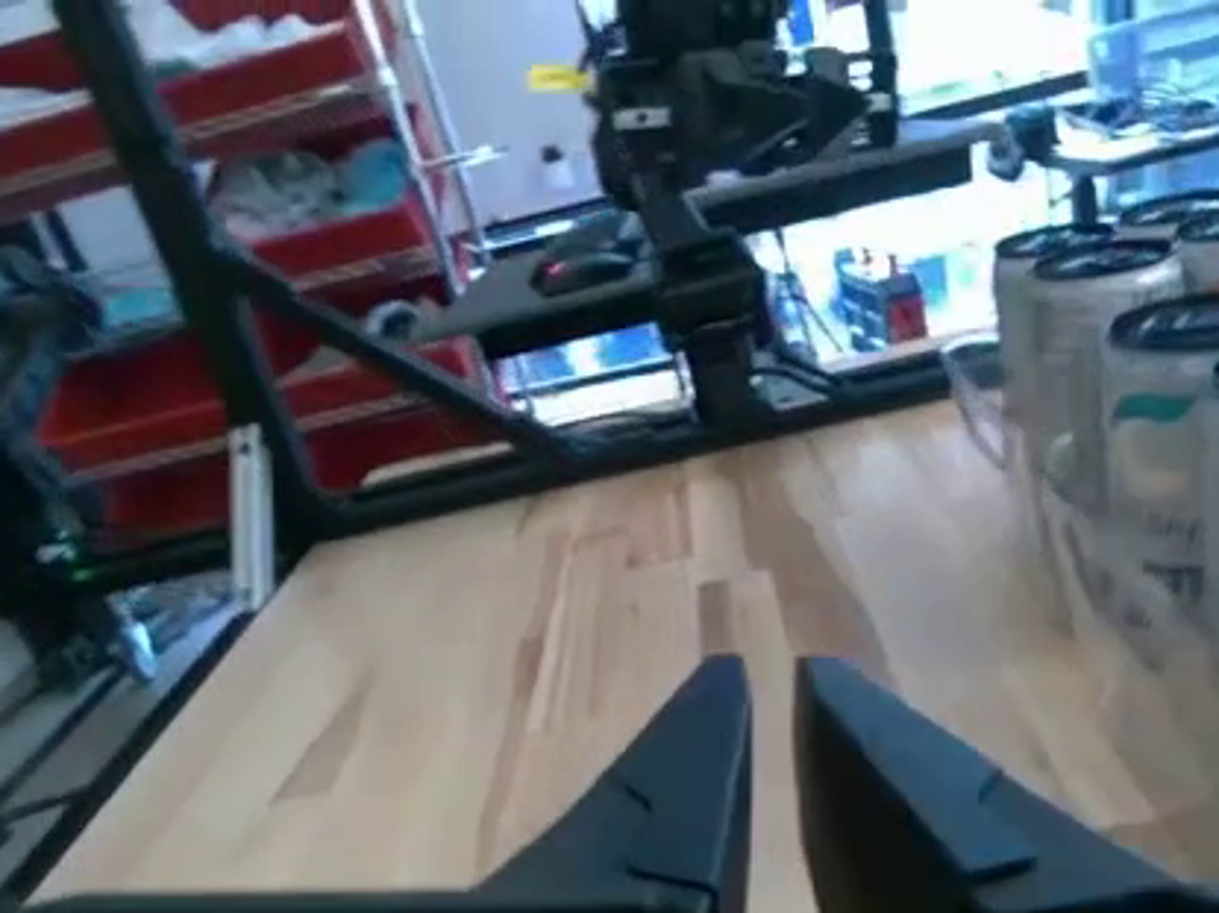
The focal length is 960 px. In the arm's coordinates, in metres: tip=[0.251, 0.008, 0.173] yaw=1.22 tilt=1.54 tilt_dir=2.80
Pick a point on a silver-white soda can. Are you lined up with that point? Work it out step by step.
Silver-white soda can: pixel (1094, 280)
Where the gripper would land if lowered straight down: below the image
Gap right in the image: about 0.138 m
Gap up in the image: about 0.273 m
Image right, in the arm's axes = (cos(yaw), sin(yaw)) = (cos(1.22), sin(1.22)) = (0.344, 0.939)
Image up, in the arm's axes = (-sin(yaw), cos(yaw)) = (-0.939, 0.344)
Move = gap right * image right + gap up * image up = 0.138 * (0.344, 0.939) + 0.273 * (-0.939, 0.344) = (-0.209, 0.223) m
Target = tip + move = (0.251, 0.008) + (-0.209, 0.223) = (0.042, 0.231) m
Length of the move = sqrt((-0.209)^2 + 0.223^2) = 0.306 m
Lined up (within 0.02 m)? 0.306 >= 0.02, so no
